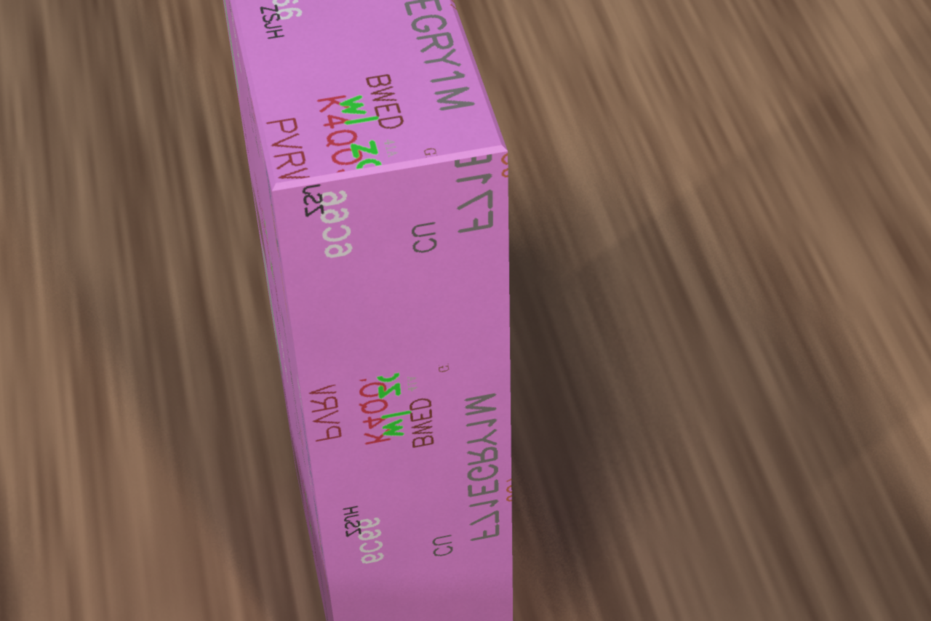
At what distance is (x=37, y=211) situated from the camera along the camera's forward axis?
21.25 inches

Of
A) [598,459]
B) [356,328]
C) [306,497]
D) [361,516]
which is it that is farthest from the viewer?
[598,459]

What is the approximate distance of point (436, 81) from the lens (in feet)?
0.976

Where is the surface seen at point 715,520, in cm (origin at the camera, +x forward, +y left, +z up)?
(45.5, -6.4, -5.4)

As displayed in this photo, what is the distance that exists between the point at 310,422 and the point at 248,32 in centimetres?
7.1

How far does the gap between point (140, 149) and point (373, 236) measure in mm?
281

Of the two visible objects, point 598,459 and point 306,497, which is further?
point 598,459

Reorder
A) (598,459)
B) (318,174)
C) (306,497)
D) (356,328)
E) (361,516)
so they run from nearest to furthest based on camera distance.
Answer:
1. (318,174)
2. (356,328)
3. (361,516)
4. (306,497)
5. (598,459)

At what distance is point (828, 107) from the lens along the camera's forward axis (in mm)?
563

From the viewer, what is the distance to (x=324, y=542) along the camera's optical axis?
35.1cm

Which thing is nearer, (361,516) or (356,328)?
(356,328)

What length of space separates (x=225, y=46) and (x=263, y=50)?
11.59 inches

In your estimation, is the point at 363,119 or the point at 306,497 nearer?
the point at 363,119

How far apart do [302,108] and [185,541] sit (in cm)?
19.1

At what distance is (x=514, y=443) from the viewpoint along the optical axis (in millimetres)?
473

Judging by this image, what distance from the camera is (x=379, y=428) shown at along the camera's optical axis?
32.9 cm

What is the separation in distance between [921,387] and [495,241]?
0.722 feet

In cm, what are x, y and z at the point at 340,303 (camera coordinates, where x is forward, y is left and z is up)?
(30.3, 2.1, 0.1)

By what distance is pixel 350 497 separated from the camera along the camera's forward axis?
34.2 centimetres

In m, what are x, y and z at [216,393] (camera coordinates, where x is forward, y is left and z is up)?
(0.488, 0.068, -0.023)

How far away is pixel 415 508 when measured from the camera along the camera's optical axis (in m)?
0.349

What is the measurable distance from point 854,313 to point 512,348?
0.097m

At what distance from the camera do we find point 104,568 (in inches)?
17.69
